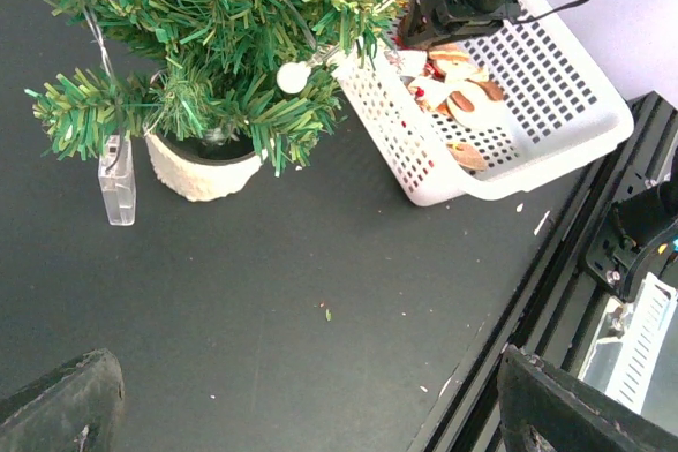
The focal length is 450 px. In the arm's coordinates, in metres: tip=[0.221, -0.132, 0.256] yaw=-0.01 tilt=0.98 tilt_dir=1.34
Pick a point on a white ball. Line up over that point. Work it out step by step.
White ball: at (292, 77)
Going straight down, the gripper lands at: (199, 435)
Gap right in the image ≈ 0.009 m
Gap up in the image ≈ 0.154 m
Image right, in the arm's axes = (cos(yaw), sin(yaw)) = (cos(-0.01), sin(-0.01)) = (1.000, -0.010)
Image up, in the arm's axes = (-sin(yaw), cos(yaw)) = (0.010, 1.000)
Move = gap right × image right + gap up × image up = 0.009 × (1.000, -0.010) + 0.154 × (0.010, 1.000) = (0.011, 0.154) m
Target = tip + move = (0.221, -0.132) + (0.011, 0.154) = (0.232, 0.022) m
Length of the move = √(0.011² + 0.154²) = 0.154 m
Already lined up (within 0.02 m)? 0.154 ≥ 0.02, so no
